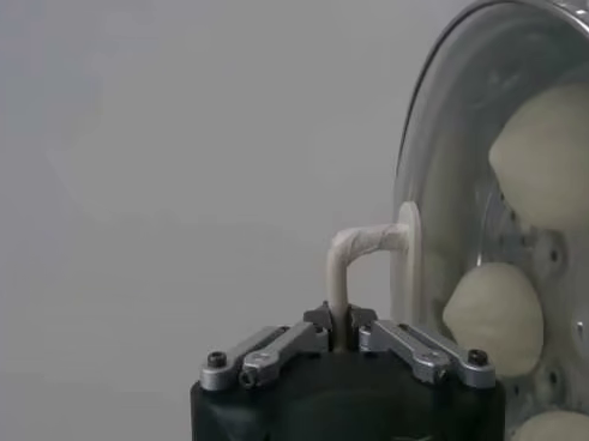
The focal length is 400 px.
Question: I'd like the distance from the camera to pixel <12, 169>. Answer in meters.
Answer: 0.531 m from the camera.

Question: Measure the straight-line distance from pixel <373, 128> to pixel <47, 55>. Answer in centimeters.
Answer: Just about 43.5 cm.

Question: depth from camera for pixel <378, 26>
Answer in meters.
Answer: The camera is 0.535 m from pixel <378, 26>.

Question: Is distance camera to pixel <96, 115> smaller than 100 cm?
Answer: yes

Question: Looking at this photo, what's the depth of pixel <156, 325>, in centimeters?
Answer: I'd say 52.4 cm.

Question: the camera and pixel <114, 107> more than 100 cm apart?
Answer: no

